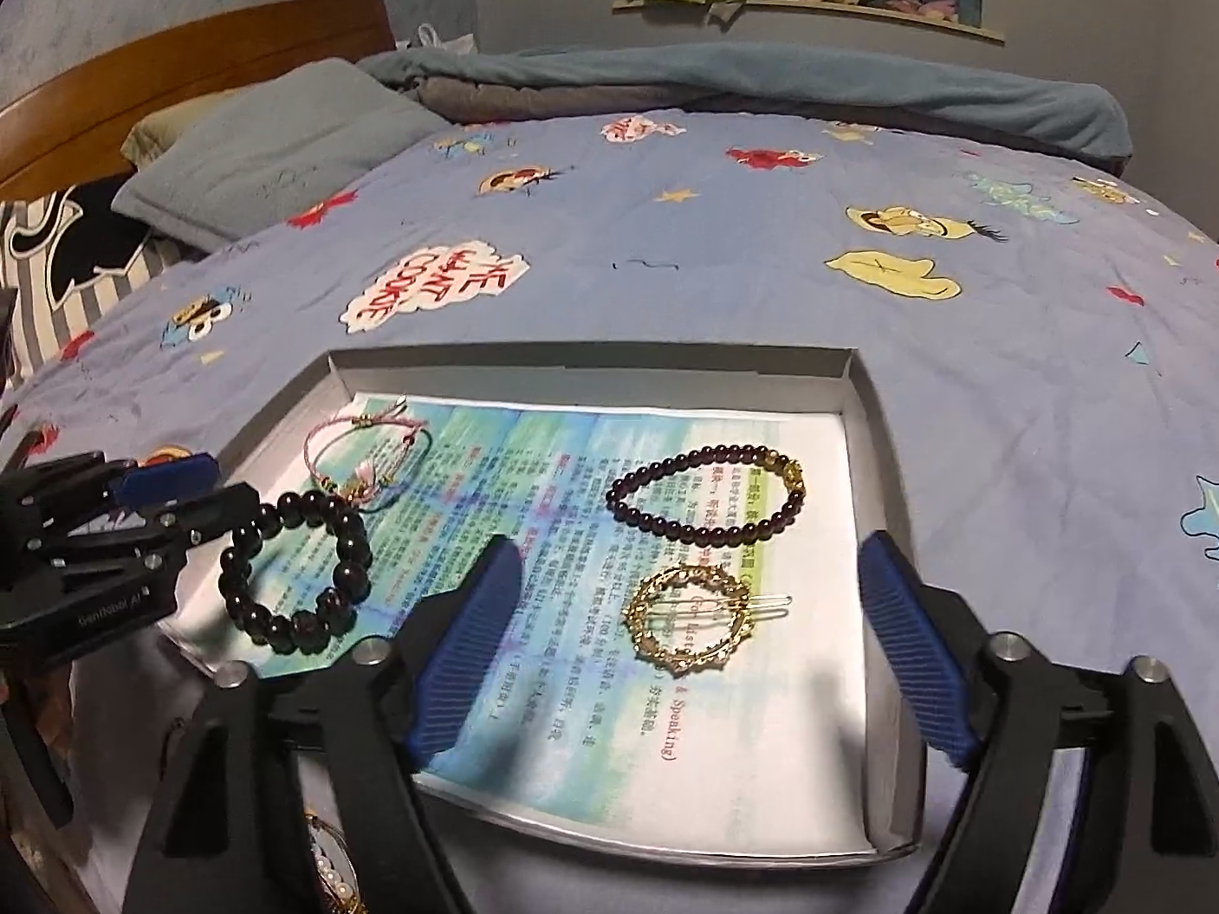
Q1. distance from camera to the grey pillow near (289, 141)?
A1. 68.6 centimetres

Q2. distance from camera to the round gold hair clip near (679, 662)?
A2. 15.0 centimetres

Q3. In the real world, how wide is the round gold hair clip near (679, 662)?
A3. 4.0 centimetres

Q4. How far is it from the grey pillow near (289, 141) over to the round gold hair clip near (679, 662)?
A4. 106.3 centimetres

